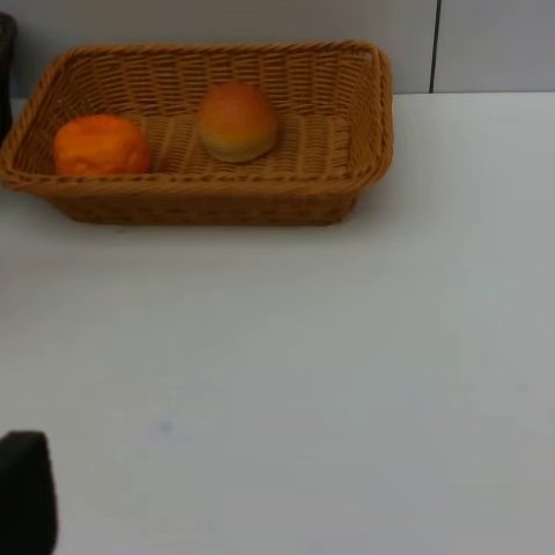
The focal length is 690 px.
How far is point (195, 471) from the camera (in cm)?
40.8
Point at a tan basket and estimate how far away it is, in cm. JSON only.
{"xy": [328, 89], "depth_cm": 61.9}
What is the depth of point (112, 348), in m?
0.474
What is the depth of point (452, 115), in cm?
63.0
